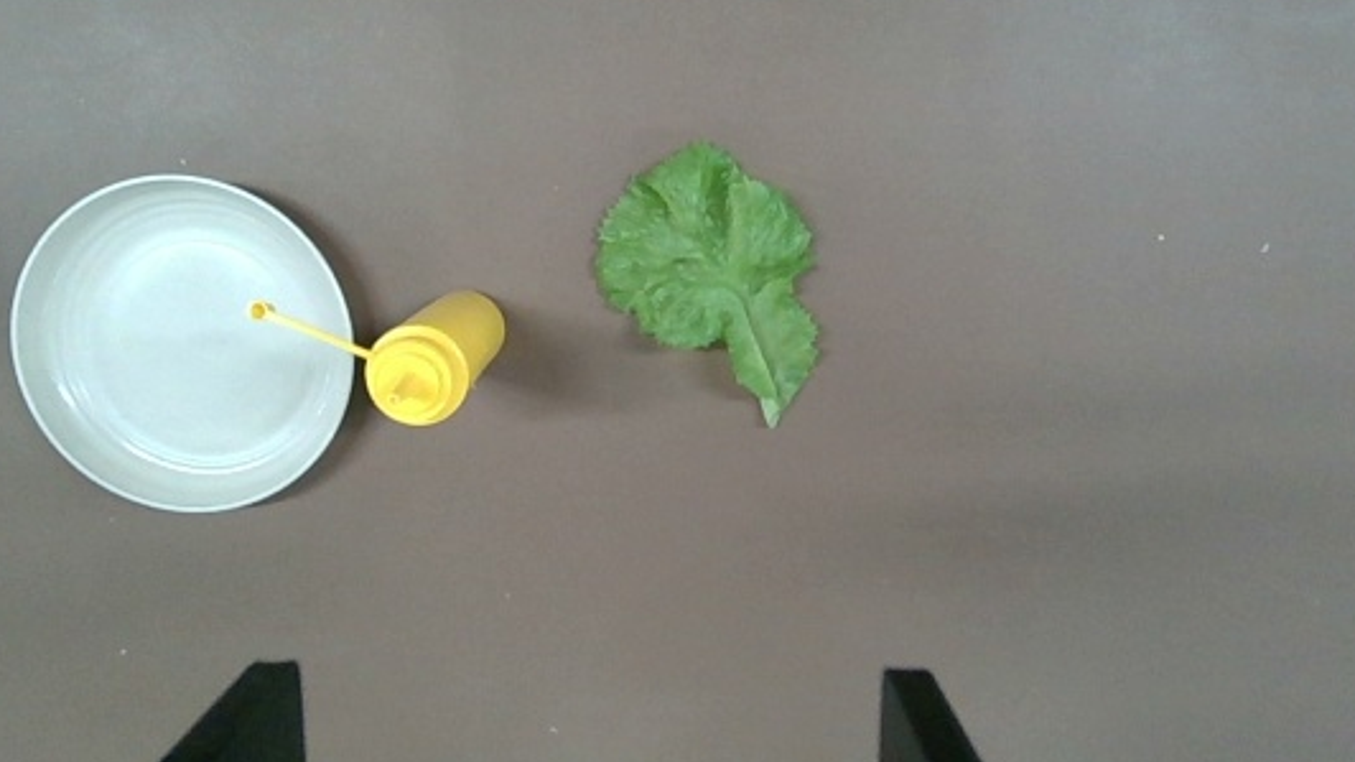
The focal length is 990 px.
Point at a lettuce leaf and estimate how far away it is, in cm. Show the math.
Position in the image: (701, 245)
Edges: (624, 194), (815, 338)
Size in the image = sqrt((815 - 624)^2 + (338 - 194)^2) = 239 px
Physical size ≈ 14.0 cm
Depth = focal length * physical size / size in the image = 990 * 14.0 / 239 = 58.0 cm
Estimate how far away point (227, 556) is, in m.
0.610
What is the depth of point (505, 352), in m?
0.593
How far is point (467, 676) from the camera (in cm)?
62.4
